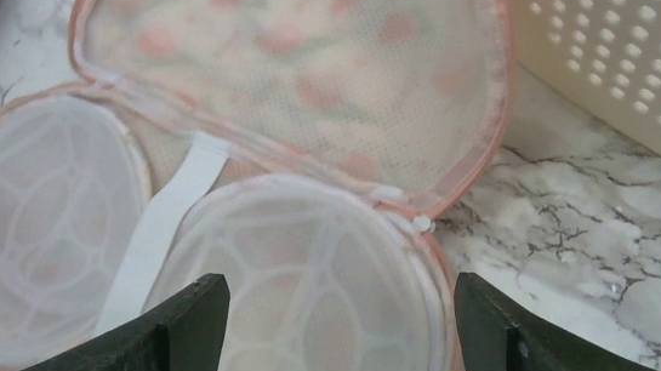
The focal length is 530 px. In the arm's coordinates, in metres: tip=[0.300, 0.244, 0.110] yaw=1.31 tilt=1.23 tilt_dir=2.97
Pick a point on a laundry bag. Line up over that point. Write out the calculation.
Laundry bag: pixel (262, 142)
Going straight down, the gripper lands at: (392, 322)
Offset right in the picture: about -0.063 m
Offset up in the picture: about 0.092 m
Picture right, in the arm's axes = (cos(yaw), sin(yaw)) = (cos(1.31), sin(1.31)) = (0.258, 0.966)
Picture up, in the arm's axes = (-sin(yaw), cos(yaw)) = (-0.966, 0.258)
Move = offset right * picture right + offset up * picture up = -0.063 * (0.258, 0.966) + 0.092 * (-0.966, 0.258) = (-0.105, -0.037) m
Goal = tip + move = (0.300, 0.244) + (-0.105, -0.037) = (0.195, 0.207) m
Length of the move = sqrt((-0.105)^2 + (-0.037)^2) = 0.111 m
Lined up to begin with (within 0.02 m)? 0.111 >= 0.02, so no
